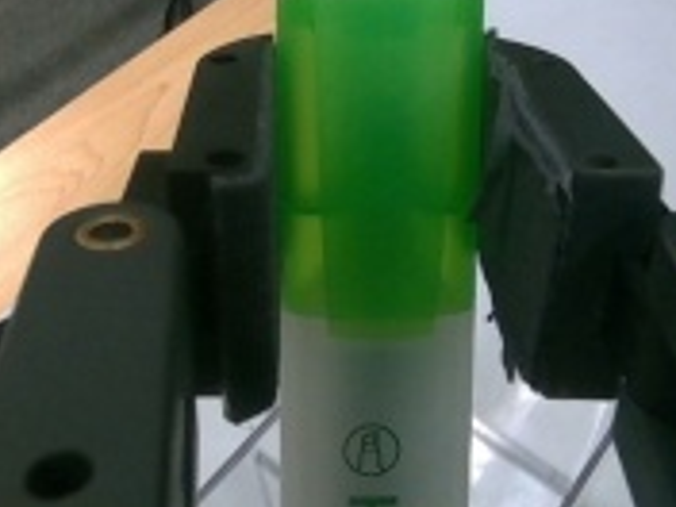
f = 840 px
- distance from camera to point (x=132, y=67)? Reply in plain English.
- From where the picture was taken, point (x=132, y=67) is about 45.3 cm away.
- Report the depth value at the highlighter seen at (x=378, y=305). Reply in plain English.
- In camera coordinates, the highlighter seen at (x=378, y=305) has a depth of 9.3 cm.
- For this photo, is point (x=524, y=1) or point (x=140, y=9) closer to the camera? Reply in plain English.
- In the depth comparison of point (x=524, y=1) and point (x=140, y=9), the closer one is point (x=524, y=1).
- distance from camera to point (x=255, y=263)? Reply in plain English.
- The camera sees point (x=255, y=263) at a depth of 8.2 cm.
- distance camera point (x=140, y=236)
Reply in plain English.
- From the lens, point (x=140, y=236) is about 7.8 cm away.
- So is point (x=378, y=40) further from the camera than 5 cm, would you say? Answer yes or no.
- Yes.
- Using depth, how far is point (x=140, y=9) from the highlighter seen at (x=378, y=305)? Reply in plain English.
- The vector from point (x=140, y=9) to the highlighter seen at (x=378, y=305) has a length of 156.6 cm.
